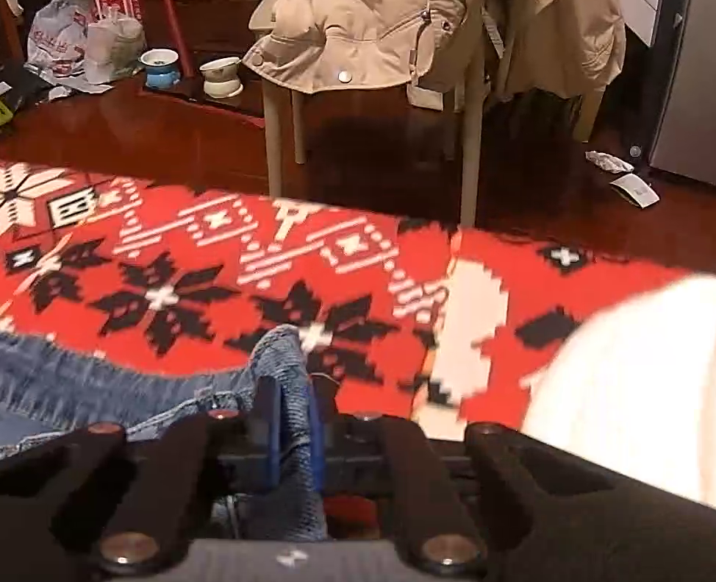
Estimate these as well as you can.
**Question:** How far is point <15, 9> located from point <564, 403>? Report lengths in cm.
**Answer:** 216.2 centimeters

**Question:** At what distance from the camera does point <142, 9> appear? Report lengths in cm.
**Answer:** 151.2 centimeters

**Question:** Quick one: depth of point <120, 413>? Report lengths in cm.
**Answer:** 18.6 centimeters

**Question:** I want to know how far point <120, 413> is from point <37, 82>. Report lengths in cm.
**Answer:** 190.2 centimeters

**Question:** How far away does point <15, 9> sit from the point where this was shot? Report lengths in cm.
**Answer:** 151.5 centimeters

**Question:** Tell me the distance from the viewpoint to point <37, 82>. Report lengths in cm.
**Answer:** 158.0 centimeters

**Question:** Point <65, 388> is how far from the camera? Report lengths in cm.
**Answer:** 20.5 centimeters

